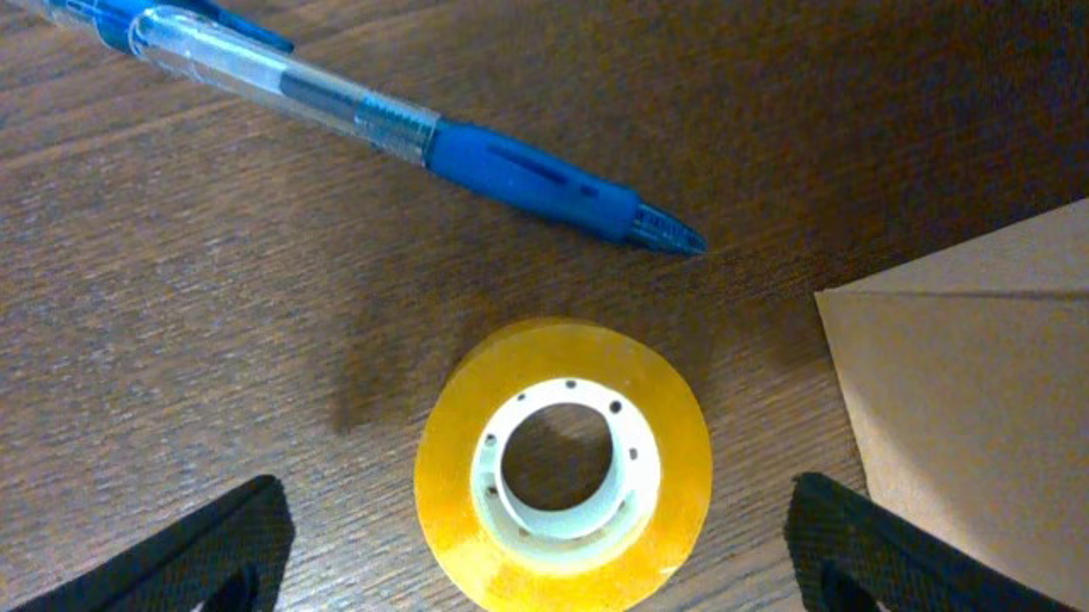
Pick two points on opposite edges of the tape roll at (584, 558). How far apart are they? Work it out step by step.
True size: about 5.4 cm
Edges: (416, 464), (710, 464)
Apparent size = 710 - 416 = 294 px
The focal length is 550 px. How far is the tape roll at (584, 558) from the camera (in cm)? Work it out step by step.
Depth = focal length * true size / apparent size = 550 * 5.4 / 294 = 10.1 cm
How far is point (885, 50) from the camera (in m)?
0.122
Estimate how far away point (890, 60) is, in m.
0.122
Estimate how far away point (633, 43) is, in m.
0.117
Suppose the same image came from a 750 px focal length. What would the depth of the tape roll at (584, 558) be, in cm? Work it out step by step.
Depth = focal length * true size / apparent size = 750 * 5.4 / 294 = 13.8 cm
